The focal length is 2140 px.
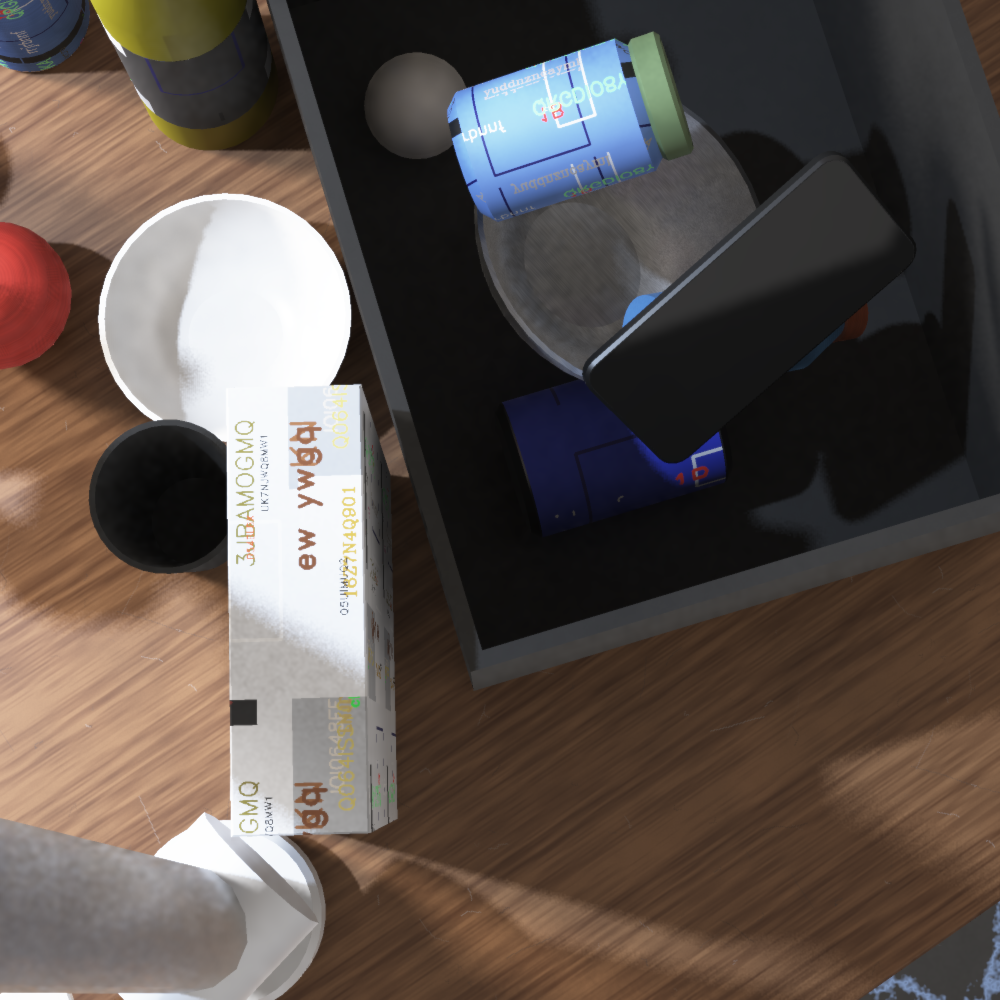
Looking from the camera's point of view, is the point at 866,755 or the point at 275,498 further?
the point at 866,755

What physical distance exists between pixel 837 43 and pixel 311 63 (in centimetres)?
29.0

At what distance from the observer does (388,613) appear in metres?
1.10

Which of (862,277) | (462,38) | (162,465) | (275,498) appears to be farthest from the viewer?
(462,38)

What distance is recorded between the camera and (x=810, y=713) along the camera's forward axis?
1.15m

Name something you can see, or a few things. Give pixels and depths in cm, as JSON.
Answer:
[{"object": "can", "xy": [591, 460], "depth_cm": 109.1}, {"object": "cup", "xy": [163, 498], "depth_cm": 115.9}]

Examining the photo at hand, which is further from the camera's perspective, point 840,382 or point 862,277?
point 840,382

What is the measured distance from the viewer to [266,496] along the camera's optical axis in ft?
2.91

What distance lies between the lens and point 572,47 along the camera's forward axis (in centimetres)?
119.4

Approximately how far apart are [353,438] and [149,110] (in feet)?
1.14

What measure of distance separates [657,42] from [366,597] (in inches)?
11.68

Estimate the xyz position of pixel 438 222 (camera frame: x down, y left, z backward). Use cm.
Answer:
(-15.3, 3.4, -118.0)

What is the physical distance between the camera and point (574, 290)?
1.12 m

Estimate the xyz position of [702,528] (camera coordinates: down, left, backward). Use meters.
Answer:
(0.015, -0.110, -1.160)

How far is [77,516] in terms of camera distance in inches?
45.74

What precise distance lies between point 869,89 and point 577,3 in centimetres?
17.4

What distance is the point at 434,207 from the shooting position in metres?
1.18

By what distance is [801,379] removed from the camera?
117.1 cm
